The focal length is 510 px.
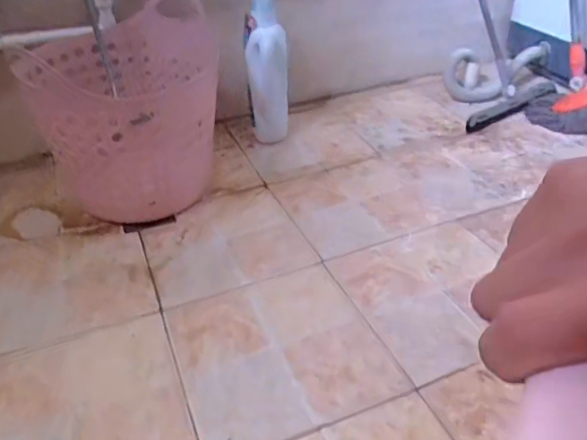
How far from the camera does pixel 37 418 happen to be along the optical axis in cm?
64.4

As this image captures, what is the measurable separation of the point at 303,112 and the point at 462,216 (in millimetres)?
538

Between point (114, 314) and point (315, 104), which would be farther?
point (315, 104)

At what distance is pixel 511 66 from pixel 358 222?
78.9cm

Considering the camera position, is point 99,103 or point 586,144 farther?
point 586,144

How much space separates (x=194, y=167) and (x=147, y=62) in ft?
0.994

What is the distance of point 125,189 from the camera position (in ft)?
3.167

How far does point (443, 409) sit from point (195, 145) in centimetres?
66.8

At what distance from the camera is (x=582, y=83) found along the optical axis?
127.4 cm

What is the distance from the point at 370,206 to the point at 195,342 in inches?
18.68

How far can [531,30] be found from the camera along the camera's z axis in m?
1.548

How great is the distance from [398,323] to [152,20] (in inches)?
32.36

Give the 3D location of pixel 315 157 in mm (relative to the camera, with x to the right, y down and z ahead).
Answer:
(51, -151, 1216)

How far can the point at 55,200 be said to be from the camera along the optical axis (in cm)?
109.5

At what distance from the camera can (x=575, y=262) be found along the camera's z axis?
0.160m

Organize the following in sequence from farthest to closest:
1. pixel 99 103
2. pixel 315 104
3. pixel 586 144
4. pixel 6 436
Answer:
pixel 315 104 → pixel 586 144 → pixel 99 103 → pixel 6 436

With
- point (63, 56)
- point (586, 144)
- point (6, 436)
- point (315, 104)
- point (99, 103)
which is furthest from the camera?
point (315, 104)

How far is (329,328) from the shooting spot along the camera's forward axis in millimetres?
793

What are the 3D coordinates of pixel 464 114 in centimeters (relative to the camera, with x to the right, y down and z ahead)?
(45.3, -28.1, 134.8)

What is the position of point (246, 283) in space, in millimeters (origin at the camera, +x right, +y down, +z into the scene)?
(-83, 110, 878)

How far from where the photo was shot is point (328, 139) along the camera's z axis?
127.7 cm

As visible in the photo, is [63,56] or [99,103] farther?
[63,56]

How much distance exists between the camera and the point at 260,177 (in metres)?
1.156
